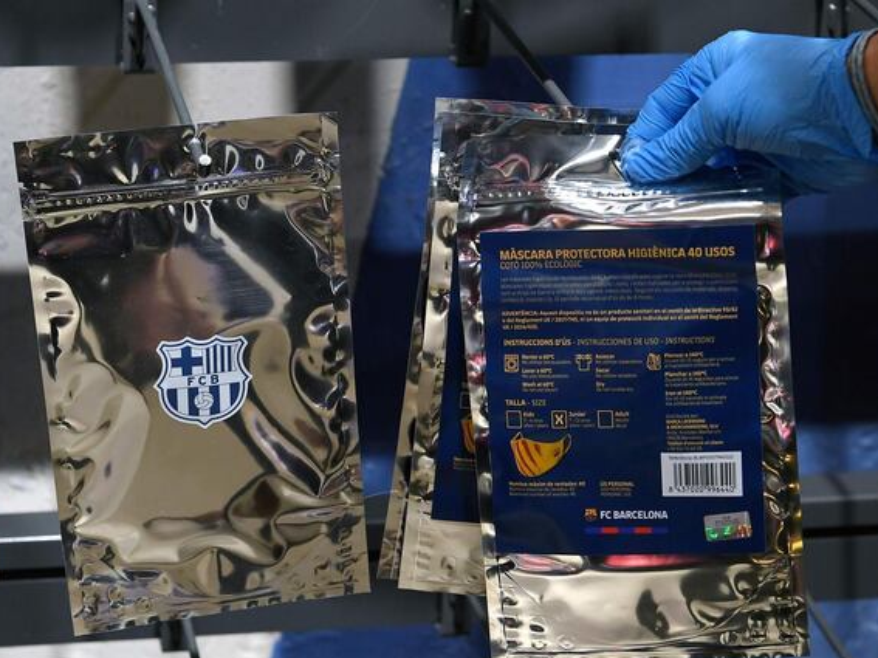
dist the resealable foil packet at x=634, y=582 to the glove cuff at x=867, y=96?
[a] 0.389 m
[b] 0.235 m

[b] 0.235 m

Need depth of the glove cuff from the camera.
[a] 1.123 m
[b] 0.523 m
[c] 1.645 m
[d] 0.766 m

[d] 0.766 m

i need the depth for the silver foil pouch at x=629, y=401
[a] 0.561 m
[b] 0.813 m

[b] 0.813 m

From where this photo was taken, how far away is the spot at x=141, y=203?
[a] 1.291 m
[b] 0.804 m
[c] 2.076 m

[b] 0.804 m

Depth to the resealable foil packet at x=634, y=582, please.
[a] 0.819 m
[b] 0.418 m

[a] 0.819 m

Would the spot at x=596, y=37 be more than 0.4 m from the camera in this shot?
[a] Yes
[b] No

[a] Yes

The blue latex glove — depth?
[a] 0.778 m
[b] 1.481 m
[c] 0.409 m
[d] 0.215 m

[a] 0.778 m

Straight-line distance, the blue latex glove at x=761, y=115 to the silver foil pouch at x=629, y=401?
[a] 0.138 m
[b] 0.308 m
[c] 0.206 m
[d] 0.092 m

[a] 0.138 m

